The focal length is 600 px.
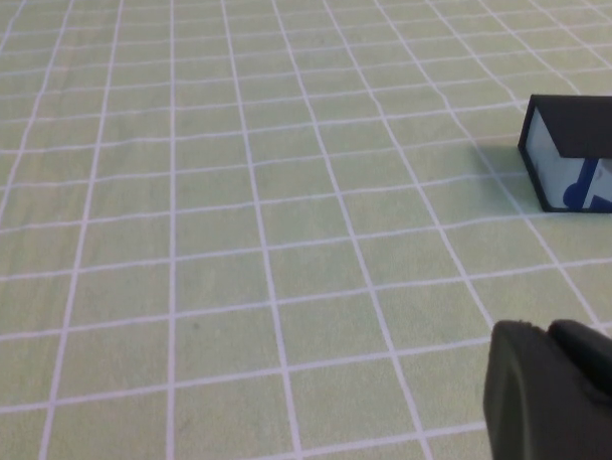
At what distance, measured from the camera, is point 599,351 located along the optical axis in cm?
9.6

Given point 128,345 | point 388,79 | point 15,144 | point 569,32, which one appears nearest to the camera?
point 128,345

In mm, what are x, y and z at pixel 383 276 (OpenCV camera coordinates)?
(39, 23, 306)

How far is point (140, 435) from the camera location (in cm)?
24.0

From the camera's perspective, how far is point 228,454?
233 millimetres

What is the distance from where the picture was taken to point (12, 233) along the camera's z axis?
0.337m

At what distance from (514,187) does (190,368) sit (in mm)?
216

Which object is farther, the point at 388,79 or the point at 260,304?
the point at 388,79

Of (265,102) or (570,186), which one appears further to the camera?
(265,102)

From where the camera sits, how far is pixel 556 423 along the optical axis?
78 mm

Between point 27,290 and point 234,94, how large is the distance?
0.220 m

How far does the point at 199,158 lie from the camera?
39.2cm

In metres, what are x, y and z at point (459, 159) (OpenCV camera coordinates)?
(0.097, -0.044, 0.384)

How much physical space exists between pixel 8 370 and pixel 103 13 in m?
0.420

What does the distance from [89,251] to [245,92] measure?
0.191 metres

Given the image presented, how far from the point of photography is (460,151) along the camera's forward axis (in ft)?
1.283

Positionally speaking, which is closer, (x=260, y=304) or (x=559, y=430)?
(x=559, y=430)

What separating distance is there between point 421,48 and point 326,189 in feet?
0.696

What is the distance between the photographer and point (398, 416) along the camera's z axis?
245mm

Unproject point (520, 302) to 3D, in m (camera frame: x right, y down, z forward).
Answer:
(0.102, 0.035, 0.290)

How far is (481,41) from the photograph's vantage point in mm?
517

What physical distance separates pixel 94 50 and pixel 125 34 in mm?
38

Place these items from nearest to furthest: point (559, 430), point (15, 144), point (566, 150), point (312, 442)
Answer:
point (559, 430)
point (312, 442)
point (566, 150)
point (15, 144)
